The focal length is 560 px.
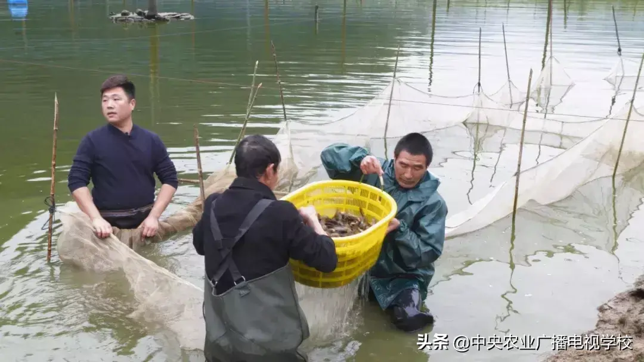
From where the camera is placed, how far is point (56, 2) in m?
30.8

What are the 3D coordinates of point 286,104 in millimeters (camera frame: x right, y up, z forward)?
(-636, 1373, 10000)

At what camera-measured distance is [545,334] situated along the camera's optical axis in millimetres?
3551

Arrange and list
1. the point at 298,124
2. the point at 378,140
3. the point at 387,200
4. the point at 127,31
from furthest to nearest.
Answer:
the point at 127,31, the point at 378,140, the point at 298,124, the point at 387,200

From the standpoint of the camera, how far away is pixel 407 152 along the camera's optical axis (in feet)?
11.1

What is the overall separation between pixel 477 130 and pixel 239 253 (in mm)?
6892

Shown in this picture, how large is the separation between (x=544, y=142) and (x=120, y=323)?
6516 mm

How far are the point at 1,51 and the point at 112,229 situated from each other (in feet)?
42.7

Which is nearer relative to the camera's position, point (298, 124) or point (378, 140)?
point (298, 124)

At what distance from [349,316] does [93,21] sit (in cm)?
2255

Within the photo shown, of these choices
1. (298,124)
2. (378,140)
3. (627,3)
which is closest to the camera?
(298,124)

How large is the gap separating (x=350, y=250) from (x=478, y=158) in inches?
201

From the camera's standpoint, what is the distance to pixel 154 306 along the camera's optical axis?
3.46 meters

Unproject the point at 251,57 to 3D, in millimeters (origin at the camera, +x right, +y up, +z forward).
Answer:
(-1945, 3436, 15492)

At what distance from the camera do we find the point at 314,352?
3.31 meters

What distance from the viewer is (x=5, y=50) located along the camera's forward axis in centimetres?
1463

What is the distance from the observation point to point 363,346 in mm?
3414

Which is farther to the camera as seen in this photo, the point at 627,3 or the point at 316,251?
the point at 627,3

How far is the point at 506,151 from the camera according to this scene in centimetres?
769

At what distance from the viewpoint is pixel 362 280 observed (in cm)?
378

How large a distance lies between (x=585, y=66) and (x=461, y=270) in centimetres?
1167

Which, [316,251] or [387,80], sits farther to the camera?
[387,80]

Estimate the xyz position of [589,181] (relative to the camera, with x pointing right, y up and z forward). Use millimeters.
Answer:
(2964, -10, 6184)
